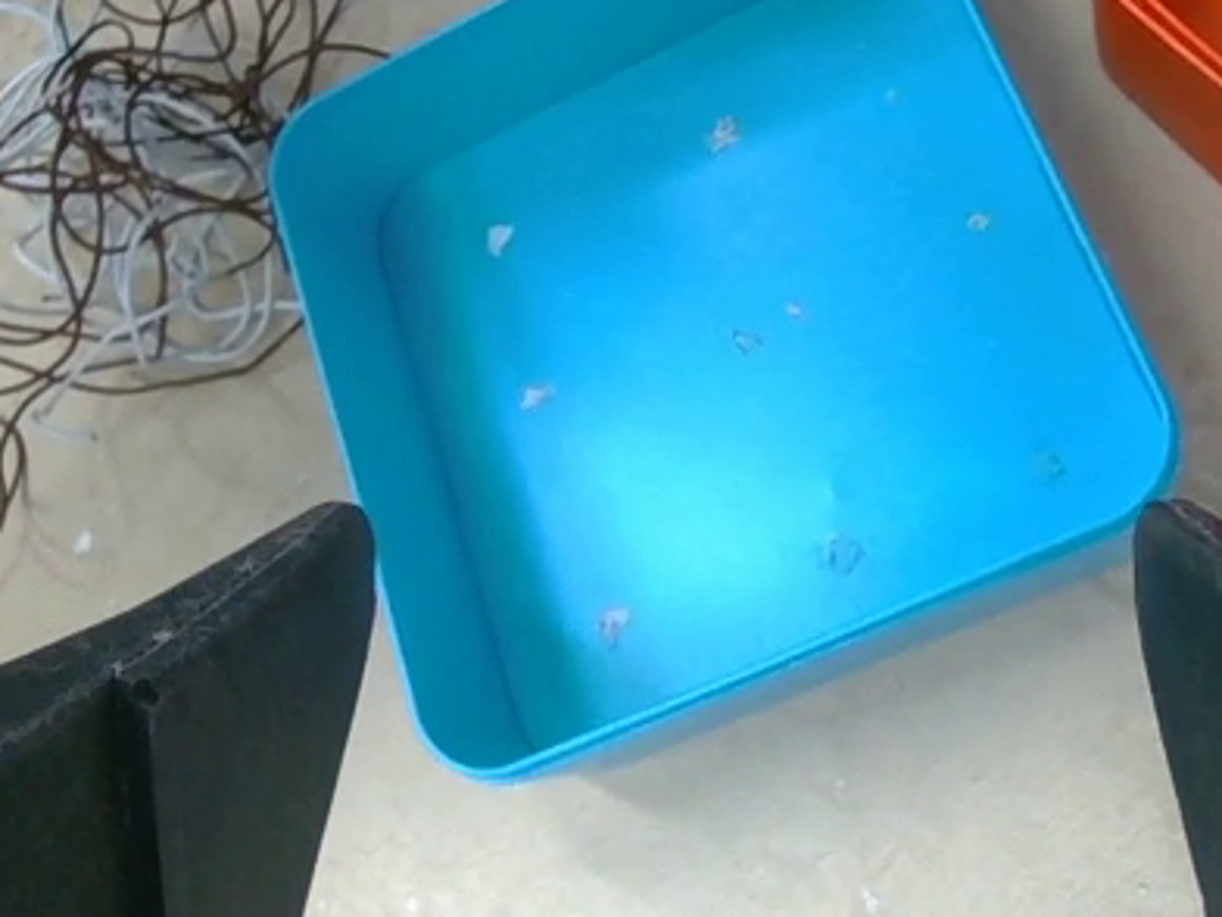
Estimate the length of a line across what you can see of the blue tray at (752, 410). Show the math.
Real span ~ 19.5 cm
Opposite edges: (357, 489), (1045, 157)
Apparent span = sqrt((1045 - 357)**2 + (489 - 157)**2) = 764 px
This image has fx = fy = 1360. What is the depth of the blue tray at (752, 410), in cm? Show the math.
Distance = focal length * real span / apparent span = 1360 * 19.5 / 764 = 34.7 cm
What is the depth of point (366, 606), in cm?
14.7
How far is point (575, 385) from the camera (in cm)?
37.8
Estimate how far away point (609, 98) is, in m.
0.395
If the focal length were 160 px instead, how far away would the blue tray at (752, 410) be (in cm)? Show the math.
Distance = focal length * real span / apparent span = 160 * 19.5 / 764 = 4.1 cm
